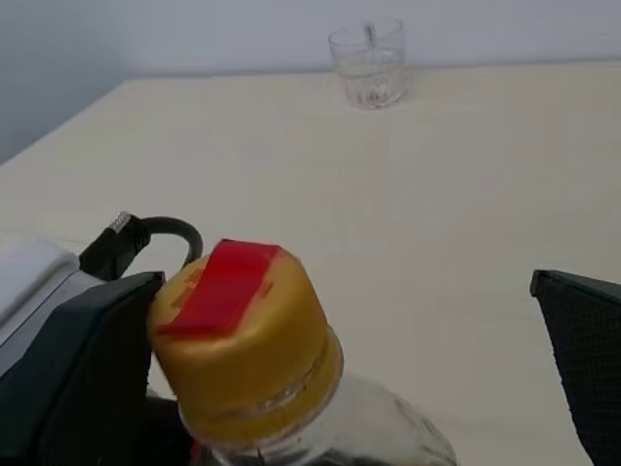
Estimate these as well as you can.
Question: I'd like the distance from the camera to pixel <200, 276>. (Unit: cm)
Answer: 9.2

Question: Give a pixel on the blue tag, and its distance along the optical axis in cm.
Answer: Can't see any blue tag

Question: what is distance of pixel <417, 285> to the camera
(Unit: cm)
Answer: 38.0

